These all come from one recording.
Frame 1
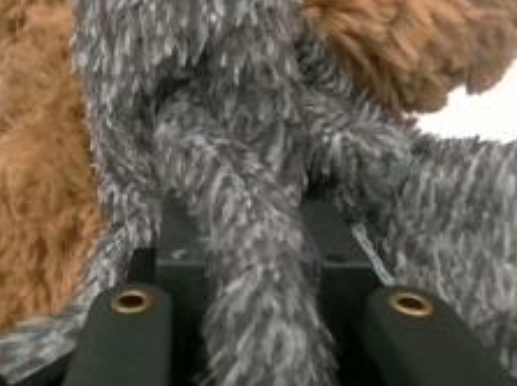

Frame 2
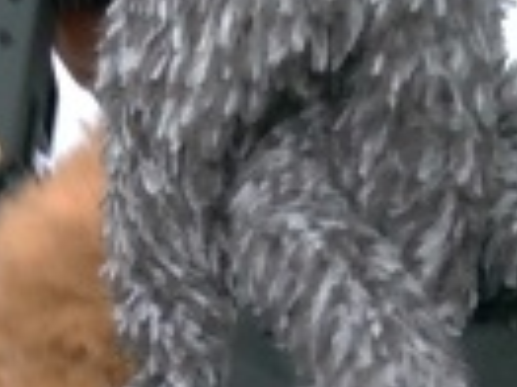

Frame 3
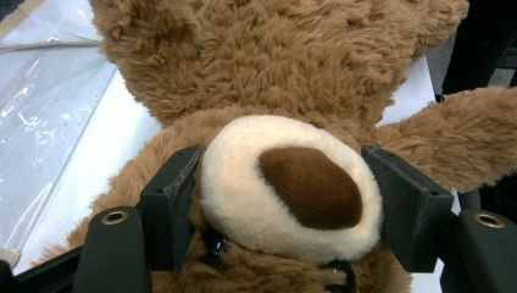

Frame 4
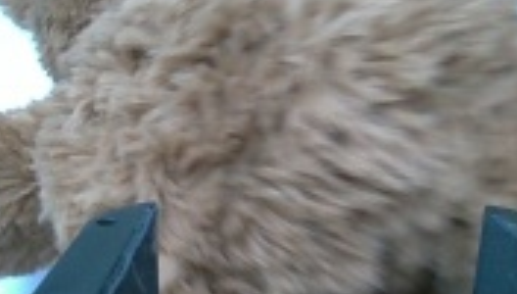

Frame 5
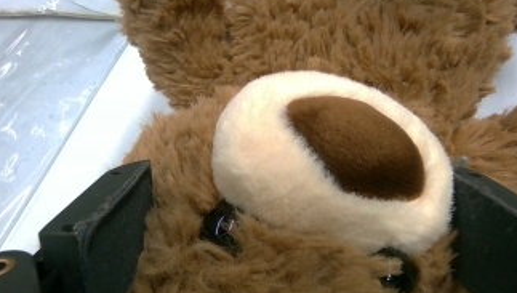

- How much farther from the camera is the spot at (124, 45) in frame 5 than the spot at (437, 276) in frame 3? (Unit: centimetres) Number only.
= 14.8
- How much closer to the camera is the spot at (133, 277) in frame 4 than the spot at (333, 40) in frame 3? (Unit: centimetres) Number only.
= 7.3
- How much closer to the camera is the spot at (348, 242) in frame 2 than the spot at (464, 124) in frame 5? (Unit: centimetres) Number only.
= 4.8
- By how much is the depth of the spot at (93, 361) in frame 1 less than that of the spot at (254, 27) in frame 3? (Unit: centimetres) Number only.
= 10.3
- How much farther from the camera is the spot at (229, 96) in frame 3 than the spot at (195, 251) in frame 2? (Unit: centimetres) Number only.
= 6.5
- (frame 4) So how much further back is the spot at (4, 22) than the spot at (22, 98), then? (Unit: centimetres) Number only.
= 5.0
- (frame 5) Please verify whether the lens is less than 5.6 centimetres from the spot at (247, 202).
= No
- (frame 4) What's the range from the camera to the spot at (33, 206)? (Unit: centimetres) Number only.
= 20.1
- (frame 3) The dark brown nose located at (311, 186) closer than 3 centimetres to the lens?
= No
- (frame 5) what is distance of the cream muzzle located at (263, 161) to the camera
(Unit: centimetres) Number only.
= 8.2
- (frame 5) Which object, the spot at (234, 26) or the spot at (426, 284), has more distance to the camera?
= spot at (234, 26)
